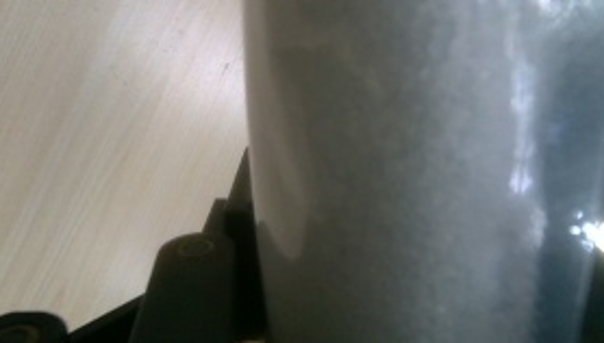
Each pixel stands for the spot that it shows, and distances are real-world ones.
Distance of pixel (x=140, y=209) relative to pixel (x=42, y=81)?
15.7 cm
Looking at this photo, is pixel (x=18, y=163) or pixel (x=7, y=337) farther from where the picture was taken?
Pixel (x=18, y=163)
Quick one: pixel (x=214, y=103) or pixel (x=68, y=211), which is farther out from the camera?
Pixel (x=214, y=103)
distance pixel (x=214, y=103) and pixel (x=18, y=163)
17.9 cm
What's the camera's distance to pixel (x=42, y=81)?
20.9 cm
